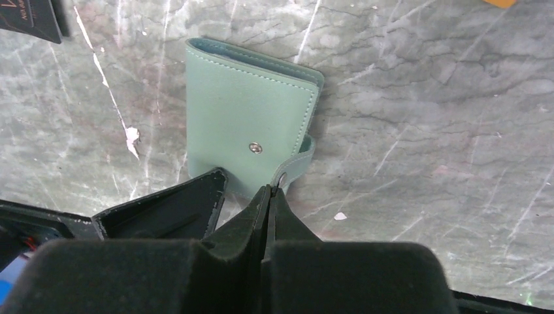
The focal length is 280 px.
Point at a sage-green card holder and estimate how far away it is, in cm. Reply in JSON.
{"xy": [253, 93], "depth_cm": 15.4}
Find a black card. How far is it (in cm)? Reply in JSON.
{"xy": [27, 16], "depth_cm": 17.0}
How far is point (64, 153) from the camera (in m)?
0.258
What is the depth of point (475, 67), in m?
0.138
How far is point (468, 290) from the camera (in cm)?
24.3
